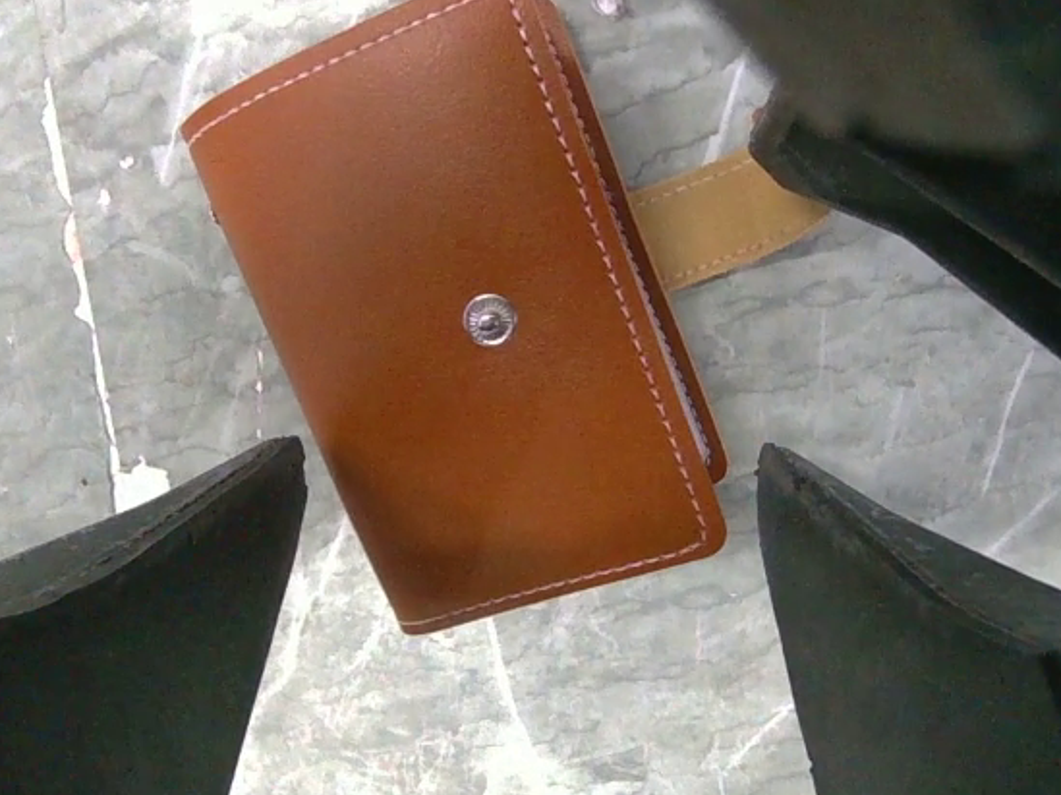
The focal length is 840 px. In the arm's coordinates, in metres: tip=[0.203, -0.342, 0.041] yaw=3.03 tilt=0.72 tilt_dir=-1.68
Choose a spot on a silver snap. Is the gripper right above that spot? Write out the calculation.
Silver snap: pixel (487, 318)
Where the gripper would land: (528, 459)
Error right in the picture: about -0.007 m
Error up in the picture: about 0.025 m
Picture right, in the arm's axes = (cos(yaw), sin(yaw)) = (cos(3.03), sin(3.03)) = (-0.994, 0.111)
Picture up, in the arm's axes = (-sin(yaw), cos(yaw)) = (-0.111, -0.994)
Move = error right * picture right + error up * picture up = -0.007 * (-0.994, 0.111) + 0.025 * (-0.111, -0.994) = (0.004, -0.026) m
New position = tip + move = (0.203, -0.342) + (0.004, -0.026) = (0.207, -0.368) m
Distance to move = sqrt(0.004^2 + (-0.026)^2) = 0.026 m
Lined up (within 0.02 m)? 0.026 >= 0.02, so no
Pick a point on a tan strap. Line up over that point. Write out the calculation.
Tan strap: pixel (721, 217)
Where the gripper would land: (528, 459)
Error right in the picture: about 0.038 m
Error up in the picture: about 0.042 m
Picture right, in the arm's axes = (cos(yaw), sin(yaw)) = (cos(3.03), sin(3.03)) = (-0.994, 0.111)
Picture up, in the arm's axes = (-sin(yaw), cos(yaw)) = (-0.111, -0.994)
Move = error right * picture right + error up * picture up = 0.038 * (-0.994, 0.111) + 0.042 * (-0.111, -0.994) = (-0.042, -0.038) m
New position = tip + move = (0.203, -0.342) + (-0.042, -0.038) = (0.161, -0.380) m
Distance to move = sqrt((-0.042)^2 + (-0.038)^2) = 0.057 m
Lined up before moving (within 0.02 m)? 0.057 >= 0.02, so no
